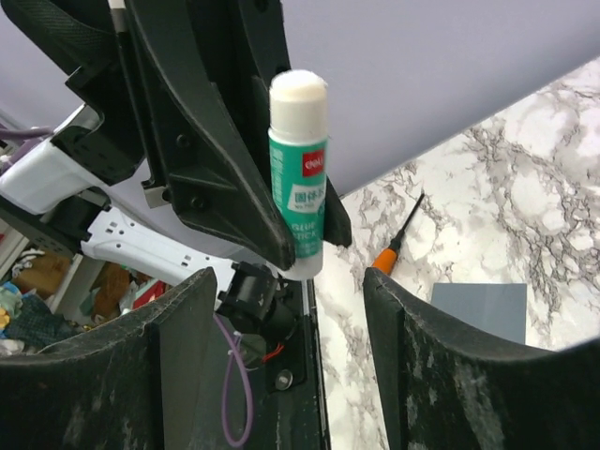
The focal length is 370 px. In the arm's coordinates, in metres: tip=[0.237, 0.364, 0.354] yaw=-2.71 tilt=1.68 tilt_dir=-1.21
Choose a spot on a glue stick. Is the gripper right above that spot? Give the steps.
Glue stick: pixel (296, 93)
Where the gripper would land: (288, 275)
Offset right in the picture ≈ 0.043 m
Offset up in the picture ≈ 0.007 m
Picture right, in the arm's axes = (cos(yaw), sin(yaw)) = (cos(-2.71), sin(-2.71)) = (-0.908, -0.418)
Picture up, in the arm's axes = (-sin(yaw), cos(yaw)) = (0.418, -0.908)
Move = offset right × picture right + offset up × picture up = 0.043 × (-0.908, -0.418) + 0.007 × (0.418, -0.908) = (-0.036, -0.024) m
Target = tip + move = (0.237, 0.364) + (-0.036, -0.024) = (0.201, 0.340) m
Length of the move = √((-0.036)² + (-0.024)²) = 0.043 m
Lined up (within 0.02 m)? 0.043 ≥ 0.02, so no
